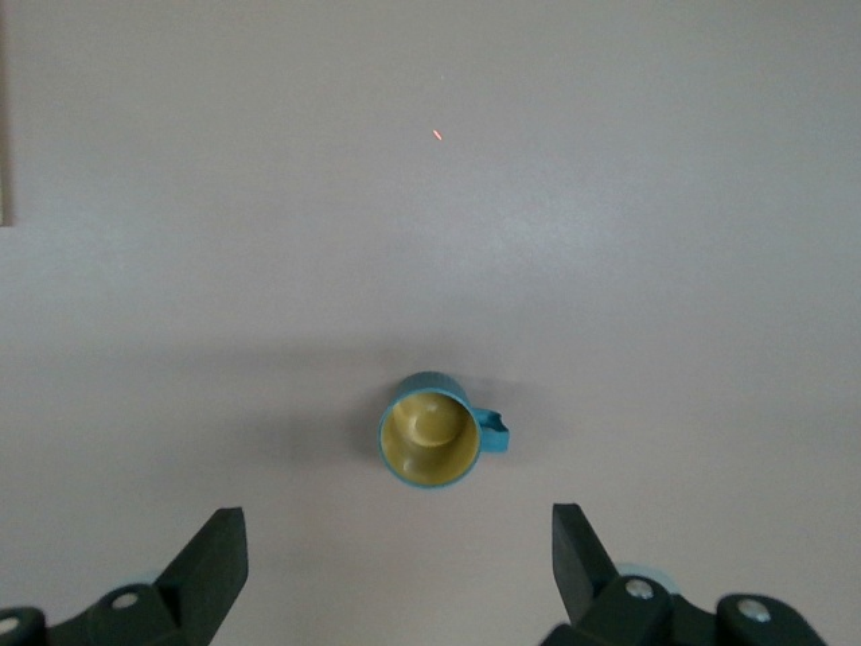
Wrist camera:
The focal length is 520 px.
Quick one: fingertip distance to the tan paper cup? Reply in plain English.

The camera can't see the tan paper cup from here.

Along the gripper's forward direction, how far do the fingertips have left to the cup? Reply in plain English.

Measured along the approach axis, the fingertips are short of the cup by 34 cm.

